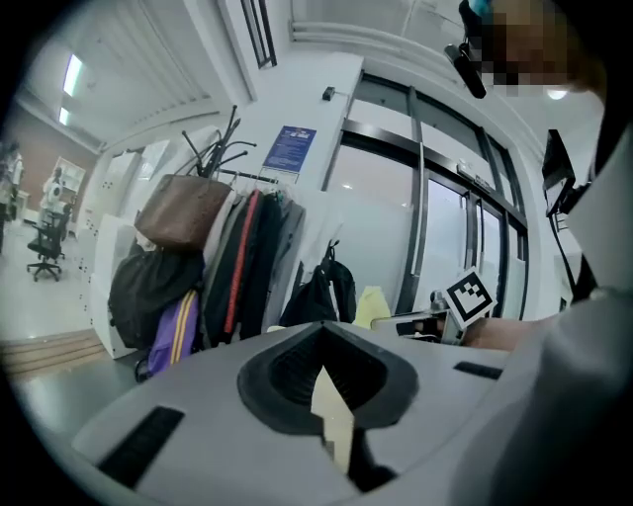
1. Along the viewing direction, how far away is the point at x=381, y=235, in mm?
Looks like 1285 millimeters.
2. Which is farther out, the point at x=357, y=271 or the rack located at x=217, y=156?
It's the point at x=357, y=271.
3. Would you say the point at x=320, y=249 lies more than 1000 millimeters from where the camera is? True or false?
false
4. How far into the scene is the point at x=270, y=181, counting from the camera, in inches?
Roughly 32.0 inches from the viewpoint.
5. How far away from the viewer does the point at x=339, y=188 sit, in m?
That's 1.345 meters.
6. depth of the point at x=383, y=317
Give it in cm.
The point at x=383, y=317 sits about 23.8 centimeters away.
